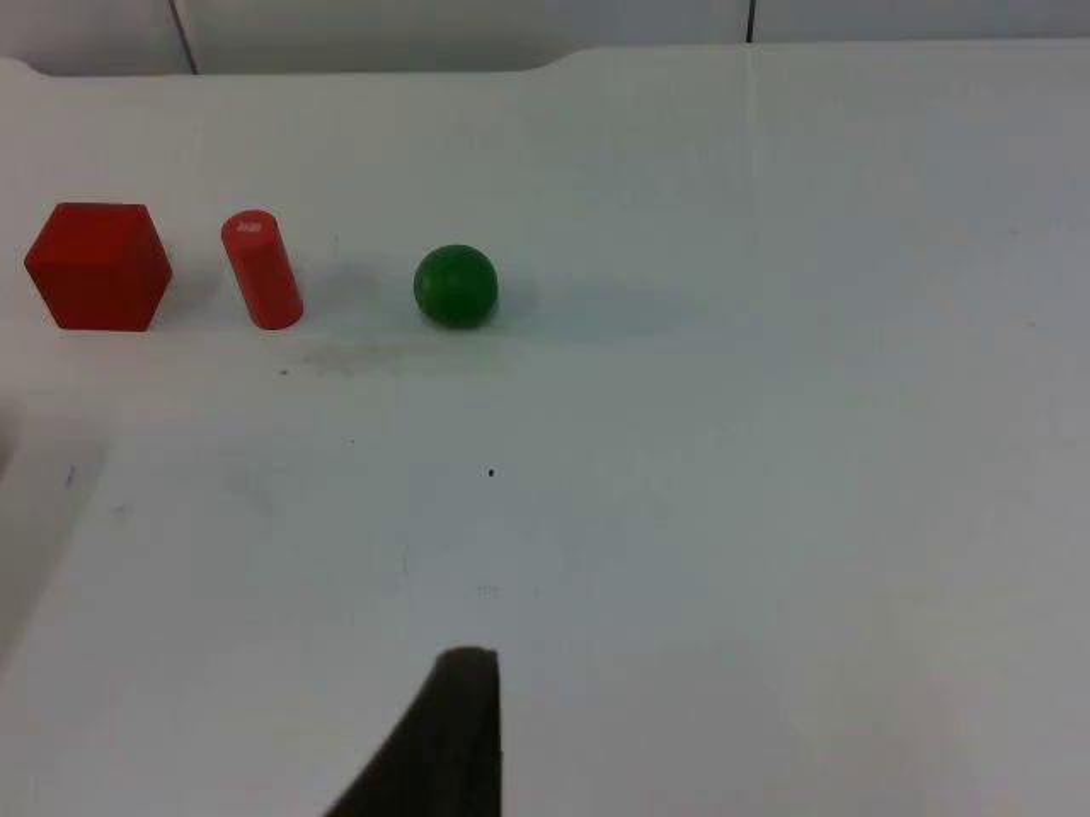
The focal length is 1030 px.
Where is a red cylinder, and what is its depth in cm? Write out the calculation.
Position in the image: (261, 271)
Opposite edges: (243, 211), (282, 329)
Span in the image = √((282 − 243)² + (329 − 211)²) = 124 px
Actual span ≈ 6.6 cm
Depth = focal length × actual span / span in the image = 1030 × 6.6 / 124 = 54.8 cm
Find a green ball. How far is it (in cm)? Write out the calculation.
Position in the image: (455, 283)
Opposite edges: (413, 287), (498, 287)
Span in the image = 498 − 413 = 85 px
Actual span ≈ 4.4 cm
Depth = focal length × actual span / span in the image = 1030 × 4.4 / 85 = 53.3 cm
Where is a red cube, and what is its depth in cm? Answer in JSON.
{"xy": [99, 262], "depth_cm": 53.0}
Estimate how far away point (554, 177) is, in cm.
64.1
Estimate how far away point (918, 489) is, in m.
0.48
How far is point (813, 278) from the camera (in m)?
0.57
